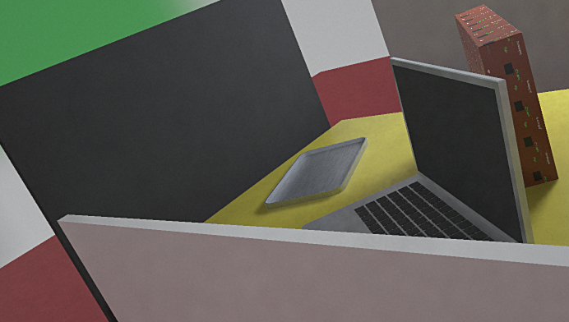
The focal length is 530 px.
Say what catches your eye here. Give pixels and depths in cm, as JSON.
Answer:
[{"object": "box", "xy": [514, 66], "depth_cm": 65.2}, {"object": "tray", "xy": [318, 174], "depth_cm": 107.1}]

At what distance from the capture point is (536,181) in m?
0.701

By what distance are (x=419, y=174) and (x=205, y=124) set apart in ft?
1.701

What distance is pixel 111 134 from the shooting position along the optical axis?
1029 mm

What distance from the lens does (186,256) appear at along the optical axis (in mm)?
643

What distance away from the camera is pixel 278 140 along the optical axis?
4.311 ft

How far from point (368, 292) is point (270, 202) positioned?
0.603 meters

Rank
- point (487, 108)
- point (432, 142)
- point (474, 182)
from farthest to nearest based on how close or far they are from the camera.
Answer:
point (432, 142) → point (474, 182) → point (487, 108)

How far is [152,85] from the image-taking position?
109.2 centimetres

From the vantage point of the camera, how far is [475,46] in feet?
2.246

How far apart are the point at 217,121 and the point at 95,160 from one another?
291mm

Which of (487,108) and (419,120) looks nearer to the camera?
(487,108)

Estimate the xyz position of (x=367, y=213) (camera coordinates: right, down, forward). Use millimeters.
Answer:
(126, 81, 798)

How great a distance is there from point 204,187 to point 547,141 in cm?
71.4

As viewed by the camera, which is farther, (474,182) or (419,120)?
(419,120)

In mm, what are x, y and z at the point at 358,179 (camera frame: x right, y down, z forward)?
(136, 34, 972)

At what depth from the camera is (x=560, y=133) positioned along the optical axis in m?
0.816

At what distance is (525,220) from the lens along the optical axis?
1.780 feet
